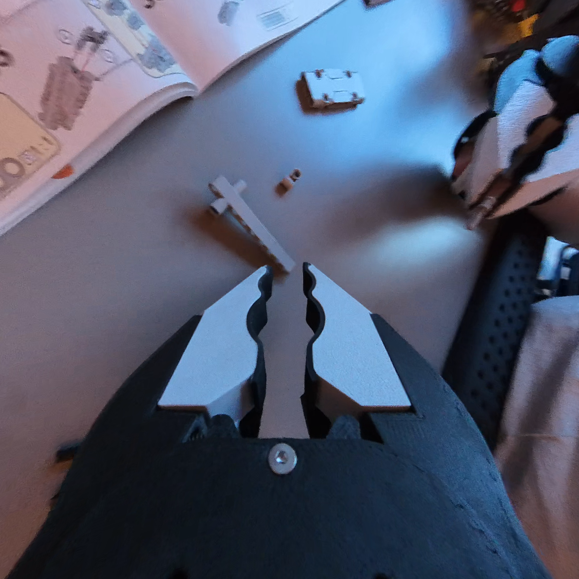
Q: Please tell me whether the open instruction booklet seen at <94, 78> or the small loose grey connector seen at <288, 181> is farther from the camera.
A: The small loose grey connector.
Q: closer one? the grey table seen at <109, 282> / pixel <540, 105>
A: The grey table seen at <109, 282>.
Q: What's the spatial distance between the grey table seen at <109, 282> and the open instruction booklet seen at <94, 78> in cm?
A: 8.7 cm.
Q: how far is it pixel <217, 67> to the small loose grey connector seen at <288, 181>
(Unit: cm)
A: 7.3 cm.
Q: How far into the scene is the long grey holed beam seen at <247, 224>, counting from the camera in cm?
A: 14.4 cm.
Q: Pixel <550, 337> nearer to the lens than pixel <217, 67>? Return a boolean.
A: False
Q: If I'm looking through this camera, how far away is pixel <69, 36> in cm?
A: 9.8 cm.
